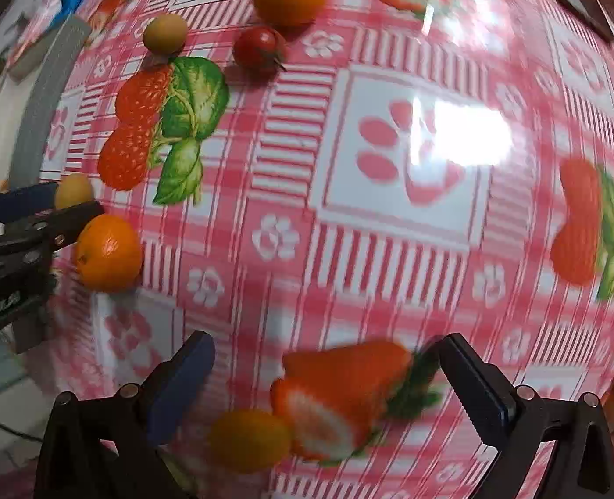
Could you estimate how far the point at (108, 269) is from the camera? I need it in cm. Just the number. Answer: 10
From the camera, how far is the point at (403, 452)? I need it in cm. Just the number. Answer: 12
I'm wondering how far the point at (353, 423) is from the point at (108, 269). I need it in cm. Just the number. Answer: 14
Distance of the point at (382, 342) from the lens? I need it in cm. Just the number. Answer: 11
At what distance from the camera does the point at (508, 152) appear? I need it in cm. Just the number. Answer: 10
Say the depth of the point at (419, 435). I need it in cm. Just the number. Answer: 11
